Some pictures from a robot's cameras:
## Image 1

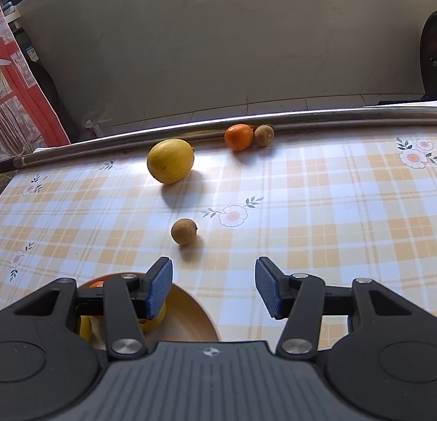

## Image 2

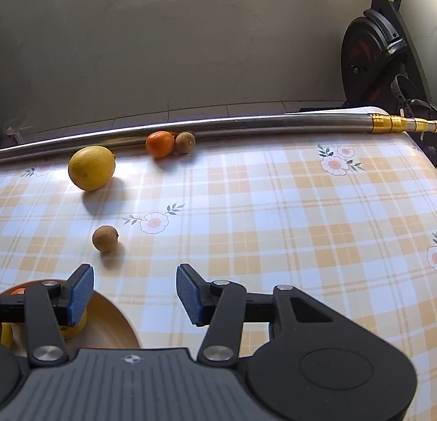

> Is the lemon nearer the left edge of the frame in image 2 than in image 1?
Yes.
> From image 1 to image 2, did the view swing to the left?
No.
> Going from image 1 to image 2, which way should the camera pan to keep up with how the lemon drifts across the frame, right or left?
Left.
